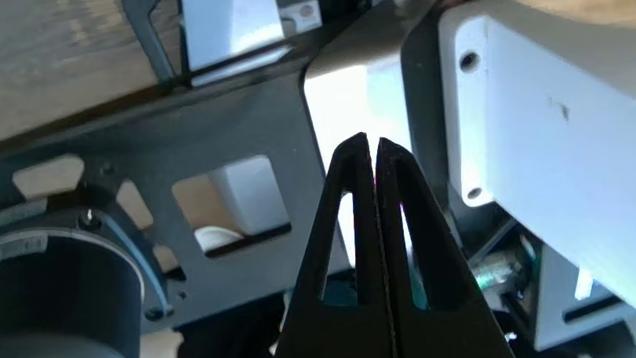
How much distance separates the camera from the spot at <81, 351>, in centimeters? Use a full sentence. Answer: The estimated depth of the spot at <81, 351> from the camera is 22.0 cm.
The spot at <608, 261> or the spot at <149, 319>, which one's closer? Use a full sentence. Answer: Between the spot at <149, 319> and the spot at <608, 261>, the one closer to the camera is the spot at <608, 261>.
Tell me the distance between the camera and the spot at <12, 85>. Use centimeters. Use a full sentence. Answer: By my estimate, the spot at <12, 85> is 76.4 cm from the camera.
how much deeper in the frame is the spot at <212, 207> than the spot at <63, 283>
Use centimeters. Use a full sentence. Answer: The spot at <212, 207> is more remote from the camera than the spot at <63, 283> by 5.8 cm.
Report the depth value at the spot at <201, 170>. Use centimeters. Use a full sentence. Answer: The camera is separated from the spot at <201, 170> by 27.4 cm.
